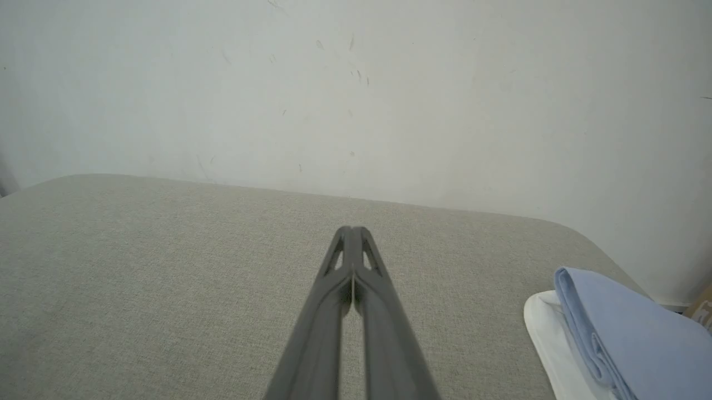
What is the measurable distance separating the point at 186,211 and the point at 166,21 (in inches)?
16.45

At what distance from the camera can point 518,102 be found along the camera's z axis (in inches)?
20.56

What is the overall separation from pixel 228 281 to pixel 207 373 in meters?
0.094

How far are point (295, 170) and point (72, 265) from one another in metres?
0.432

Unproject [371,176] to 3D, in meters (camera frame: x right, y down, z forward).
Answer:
(0.041, -0.050, 0.644)

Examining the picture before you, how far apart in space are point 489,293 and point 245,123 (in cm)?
58.4

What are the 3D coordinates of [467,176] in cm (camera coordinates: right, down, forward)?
(25.1, -4.8, 60.9)

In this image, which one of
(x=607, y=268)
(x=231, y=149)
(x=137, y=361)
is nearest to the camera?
(x=137, y=361)

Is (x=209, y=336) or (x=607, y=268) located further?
(x=607, y=268)

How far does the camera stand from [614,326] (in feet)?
0.727

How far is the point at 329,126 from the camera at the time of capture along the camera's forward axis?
602mm

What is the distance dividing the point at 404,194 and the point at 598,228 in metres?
0.452

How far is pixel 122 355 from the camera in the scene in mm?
224

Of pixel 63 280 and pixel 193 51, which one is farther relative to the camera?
pixel 193 51

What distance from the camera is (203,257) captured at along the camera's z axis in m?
0.324

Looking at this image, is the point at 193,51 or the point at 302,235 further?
the point at 193,51

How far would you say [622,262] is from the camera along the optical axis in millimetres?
647

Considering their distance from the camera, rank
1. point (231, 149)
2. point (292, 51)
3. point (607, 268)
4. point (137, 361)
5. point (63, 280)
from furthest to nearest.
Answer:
point (231, 149)
point (292, 51)
point (607, 268)
point (63, 280)
point (137, 361)

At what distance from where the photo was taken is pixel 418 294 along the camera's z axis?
292 mm

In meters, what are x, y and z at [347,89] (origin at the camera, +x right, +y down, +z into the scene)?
(-0.013, -0.222, 0.559)

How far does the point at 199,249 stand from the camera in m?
0.337

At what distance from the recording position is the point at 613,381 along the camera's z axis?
197 millimetres

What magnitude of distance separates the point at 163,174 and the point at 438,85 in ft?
2.360
